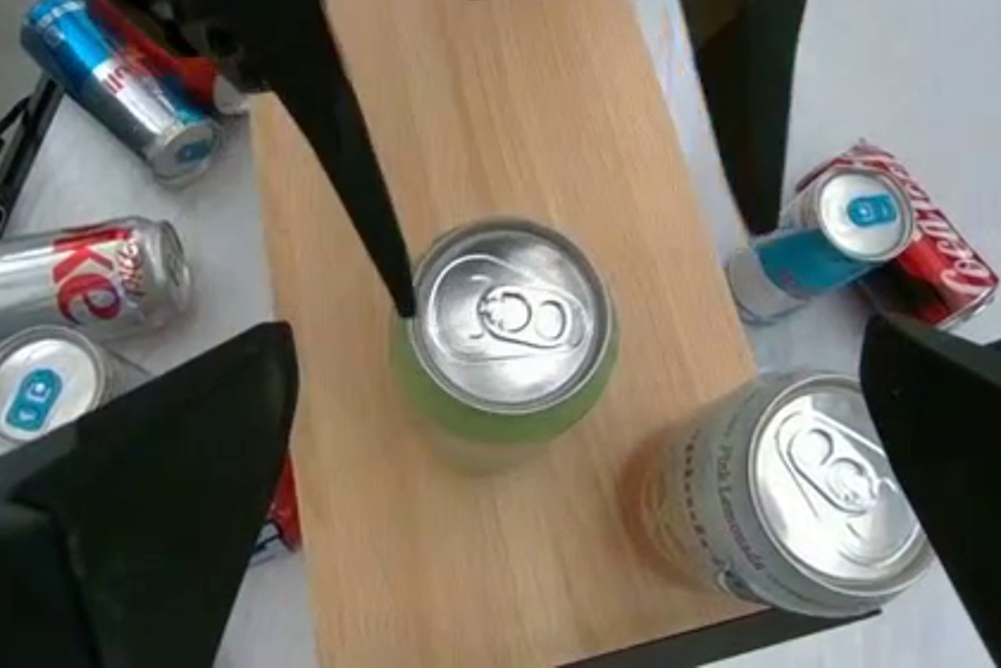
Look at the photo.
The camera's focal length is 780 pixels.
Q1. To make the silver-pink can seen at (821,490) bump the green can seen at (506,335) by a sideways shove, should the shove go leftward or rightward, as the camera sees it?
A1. leftward

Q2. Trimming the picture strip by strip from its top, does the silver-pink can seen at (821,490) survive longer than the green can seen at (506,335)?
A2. yes

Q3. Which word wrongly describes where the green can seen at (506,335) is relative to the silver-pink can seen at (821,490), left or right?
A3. right

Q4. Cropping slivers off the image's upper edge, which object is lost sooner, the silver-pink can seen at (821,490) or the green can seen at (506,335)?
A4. the green can

